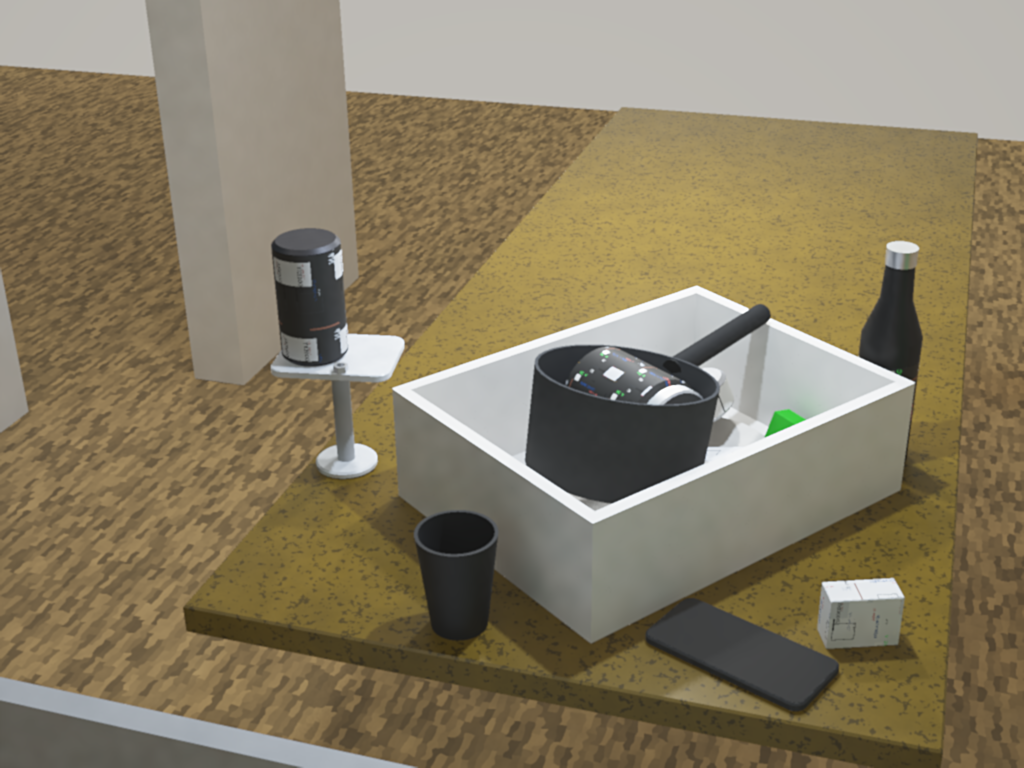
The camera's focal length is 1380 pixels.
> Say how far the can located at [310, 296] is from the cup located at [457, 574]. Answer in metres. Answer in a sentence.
Measured point to point, the can located at [310, 296] and the cup located at [457, 574] are 0.33 meters apart.
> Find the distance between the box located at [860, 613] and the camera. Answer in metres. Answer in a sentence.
The box located at [860, 613] has a depth from the camera of 1.14 meters.
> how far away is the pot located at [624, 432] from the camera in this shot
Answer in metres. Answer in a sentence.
The distance from the camera to the pot located at [624, 432] is 1.18 meters.
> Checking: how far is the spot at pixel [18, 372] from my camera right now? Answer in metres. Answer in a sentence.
From where the picture was taken, the spot at pixel [18, 372] is about 3.44 meters away.
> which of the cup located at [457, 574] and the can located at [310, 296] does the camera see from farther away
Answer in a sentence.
From the camera's viewpoint, the farther of the cup located at [457, 574] and the can located at [310, 296] is the can.
